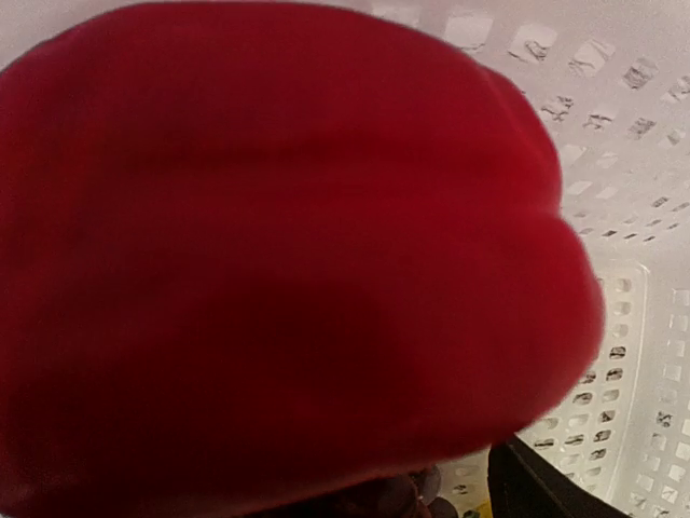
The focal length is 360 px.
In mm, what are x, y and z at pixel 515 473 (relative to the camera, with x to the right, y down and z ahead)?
(40, 50, 73)

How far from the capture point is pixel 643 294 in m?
0.125

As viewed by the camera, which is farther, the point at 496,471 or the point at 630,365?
the point at 630,365

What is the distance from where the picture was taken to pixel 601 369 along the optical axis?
12.4 cm

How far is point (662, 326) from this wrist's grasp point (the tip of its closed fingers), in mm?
135

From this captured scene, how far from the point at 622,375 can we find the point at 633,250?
5.4cm

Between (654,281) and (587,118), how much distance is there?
0.373 ft

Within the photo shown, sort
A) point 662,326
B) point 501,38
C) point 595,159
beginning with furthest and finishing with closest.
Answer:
point 662,326
point 595,159
point 501,38

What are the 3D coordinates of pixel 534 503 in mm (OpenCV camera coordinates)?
(41, 53, 62)

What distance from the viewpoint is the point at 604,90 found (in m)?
0.046

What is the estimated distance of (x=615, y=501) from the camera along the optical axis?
0.118 meters

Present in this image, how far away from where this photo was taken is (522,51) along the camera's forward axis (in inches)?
1.74

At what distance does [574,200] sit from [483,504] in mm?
125

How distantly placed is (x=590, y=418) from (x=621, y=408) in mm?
18

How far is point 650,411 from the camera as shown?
11.3 cm

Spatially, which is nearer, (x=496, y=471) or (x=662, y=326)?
(x=496, y=471)

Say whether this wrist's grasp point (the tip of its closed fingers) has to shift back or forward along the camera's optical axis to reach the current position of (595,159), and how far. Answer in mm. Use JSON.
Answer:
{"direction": "back", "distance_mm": 26}

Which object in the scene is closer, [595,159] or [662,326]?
[595,159]

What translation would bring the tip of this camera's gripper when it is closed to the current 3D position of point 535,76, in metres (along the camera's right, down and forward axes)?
(0.029, -0.084, -0.045)

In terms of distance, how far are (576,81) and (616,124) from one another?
1.7cm

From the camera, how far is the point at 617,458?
121mm

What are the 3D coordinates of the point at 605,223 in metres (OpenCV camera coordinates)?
(0.083, -0.014, 0.099)

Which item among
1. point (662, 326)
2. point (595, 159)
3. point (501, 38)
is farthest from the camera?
point (662, 326)

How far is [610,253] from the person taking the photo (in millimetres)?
120

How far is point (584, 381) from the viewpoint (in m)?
0.124
